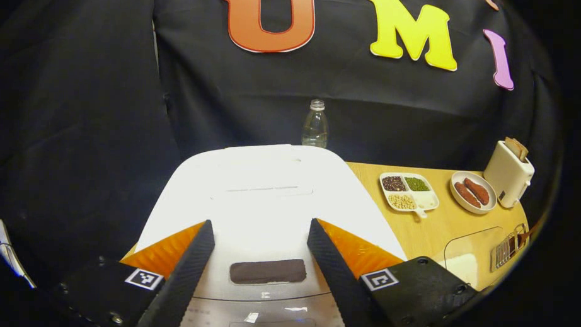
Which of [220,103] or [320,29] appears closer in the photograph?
[320,29]

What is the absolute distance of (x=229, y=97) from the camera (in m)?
0.624

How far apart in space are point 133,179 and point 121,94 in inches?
13.38

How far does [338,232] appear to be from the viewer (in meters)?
0.136

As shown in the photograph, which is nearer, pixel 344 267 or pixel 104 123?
pixel 344 267

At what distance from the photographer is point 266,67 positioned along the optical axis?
1.859ft

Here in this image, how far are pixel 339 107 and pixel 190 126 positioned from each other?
0.555 metres

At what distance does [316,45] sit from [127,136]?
70.1 cm

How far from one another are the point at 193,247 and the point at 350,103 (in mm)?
635

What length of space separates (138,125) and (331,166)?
62.5cm

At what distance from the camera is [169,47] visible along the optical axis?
0.489 meters

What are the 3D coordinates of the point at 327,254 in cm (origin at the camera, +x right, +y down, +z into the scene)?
(2.6, 6.9, 11.9)

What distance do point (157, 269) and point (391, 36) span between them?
77.2 cm

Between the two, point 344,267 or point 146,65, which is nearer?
point 344,267

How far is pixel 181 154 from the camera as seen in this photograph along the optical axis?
2.371 feet

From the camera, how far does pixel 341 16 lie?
0.451 metres

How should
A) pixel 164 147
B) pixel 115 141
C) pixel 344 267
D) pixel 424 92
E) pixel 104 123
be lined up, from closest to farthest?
pixel 344 267, pixel 104 123, pixel 115 141, pixel 424 92, pixel 164 147

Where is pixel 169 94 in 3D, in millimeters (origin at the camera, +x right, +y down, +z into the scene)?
(-437, -280, 588)

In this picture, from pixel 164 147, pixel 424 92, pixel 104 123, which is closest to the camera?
pixel 104 123

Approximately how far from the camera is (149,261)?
3.12 inches

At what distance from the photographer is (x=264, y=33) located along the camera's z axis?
501 mm

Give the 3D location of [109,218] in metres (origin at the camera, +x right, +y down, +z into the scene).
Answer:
(-0.638, 0.253, 0.472)

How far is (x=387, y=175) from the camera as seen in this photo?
535 millimetres
